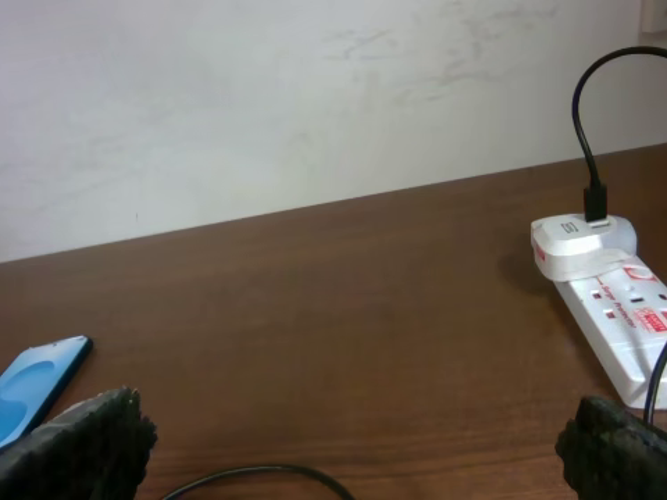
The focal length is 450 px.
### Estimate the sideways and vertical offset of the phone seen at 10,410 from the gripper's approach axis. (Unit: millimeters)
Go 291 mm to the left and 204 mm down.

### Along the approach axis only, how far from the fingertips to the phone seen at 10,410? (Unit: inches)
8.1 in ahead.

